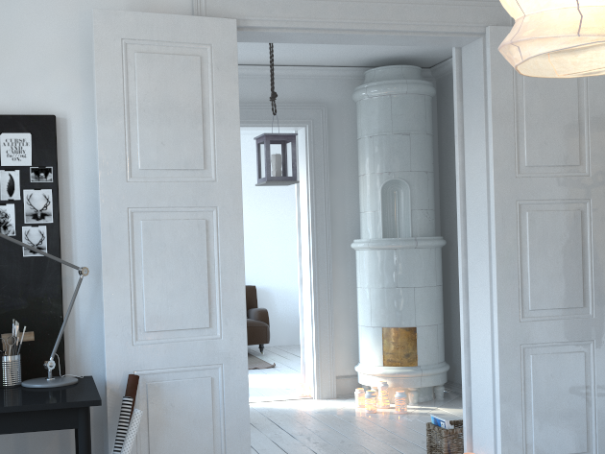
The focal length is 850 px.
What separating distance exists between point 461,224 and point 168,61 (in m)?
1.81

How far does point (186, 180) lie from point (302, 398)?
3820 millimetres

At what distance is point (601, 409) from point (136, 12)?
3.01 metres

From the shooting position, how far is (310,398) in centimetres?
723

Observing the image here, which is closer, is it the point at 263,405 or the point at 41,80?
the point at 41,80

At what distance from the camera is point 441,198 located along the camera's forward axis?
7.60m

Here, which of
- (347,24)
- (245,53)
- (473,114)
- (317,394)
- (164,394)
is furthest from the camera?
(317,394)

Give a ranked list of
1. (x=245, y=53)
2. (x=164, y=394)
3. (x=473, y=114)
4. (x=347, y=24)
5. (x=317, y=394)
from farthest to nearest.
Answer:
(x=317, y=394) > (x=245, y=53) > (x=473, y=114) > (x=347, y=24) > (x=164, y=394)

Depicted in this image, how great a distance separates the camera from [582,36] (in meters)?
1.40

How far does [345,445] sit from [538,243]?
1.96 meters

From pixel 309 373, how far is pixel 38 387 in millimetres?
4183

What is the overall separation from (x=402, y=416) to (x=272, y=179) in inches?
86.3

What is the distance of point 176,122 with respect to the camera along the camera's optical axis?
12.5ft

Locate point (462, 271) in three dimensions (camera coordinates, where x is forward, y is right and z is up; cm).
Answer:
(462, 85, -24)

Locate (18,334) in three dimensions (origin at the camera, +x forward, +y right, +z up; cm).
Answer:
(346, -118, -45)

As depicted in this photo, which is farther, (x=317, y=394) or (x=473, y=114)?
(x=317, y=394)

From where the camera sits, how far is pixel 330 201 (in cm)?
734

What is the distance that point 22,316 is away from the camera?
363 centimetres

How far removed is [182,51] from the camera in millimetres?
3834

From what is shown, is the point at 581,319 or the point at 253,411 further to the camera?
the point at 253,411

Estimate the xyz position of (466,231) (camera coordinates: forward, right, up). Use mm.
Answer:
(4633, 873, -28)

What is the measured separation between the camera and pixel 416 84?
273 inches

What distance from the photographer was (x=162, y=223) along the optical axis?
12.3 feet
